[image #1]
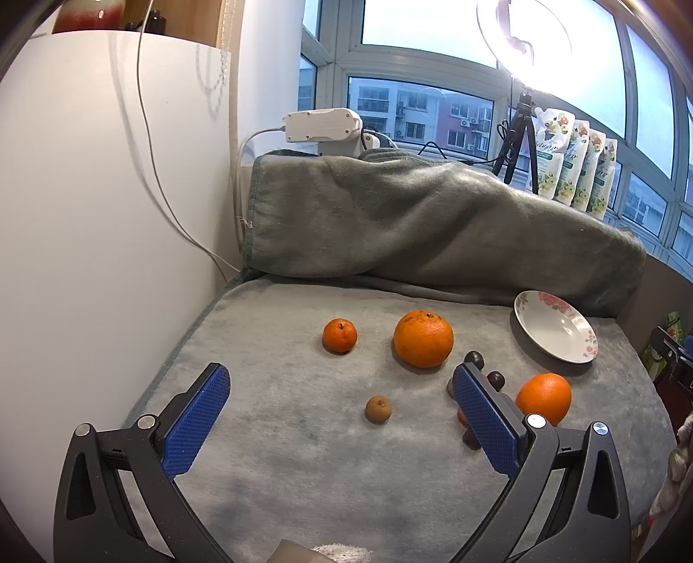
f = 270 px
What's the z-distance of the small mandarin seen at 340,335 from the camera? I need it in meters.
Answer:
I'd estimate 0.310m.
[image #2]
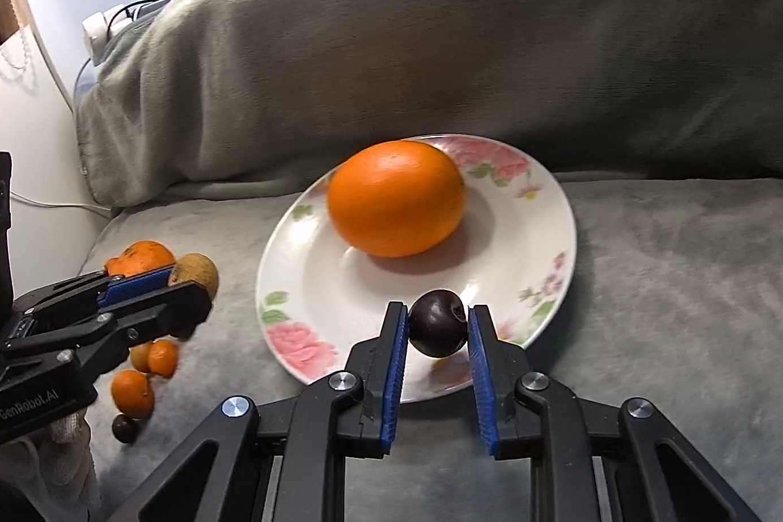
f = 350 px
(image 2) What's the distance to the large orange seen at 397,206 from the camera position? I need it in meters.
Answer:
0.168m or so.
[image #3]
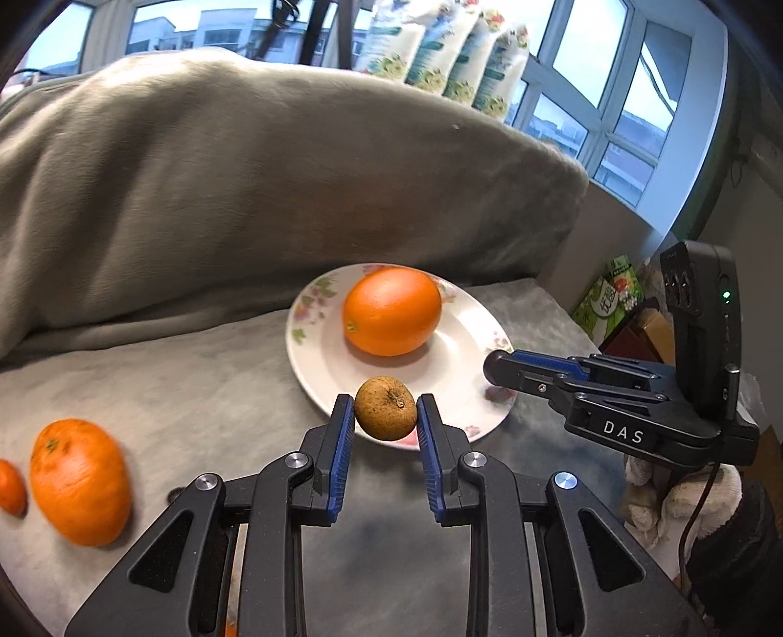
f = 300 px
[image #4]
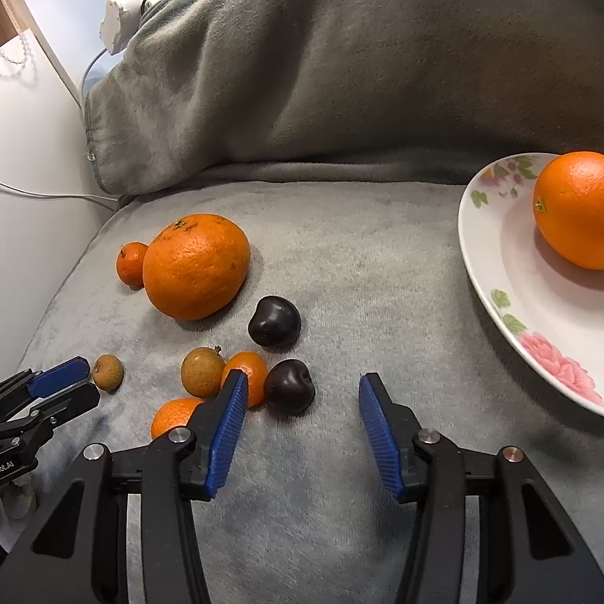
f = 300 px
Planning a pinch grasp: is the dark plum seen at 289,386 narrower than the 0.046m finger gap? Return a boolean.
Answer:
true
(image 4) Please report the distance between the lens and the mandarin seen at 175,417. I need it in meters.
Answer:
The mandarin seen at 175,417 sits about 0.120m away.
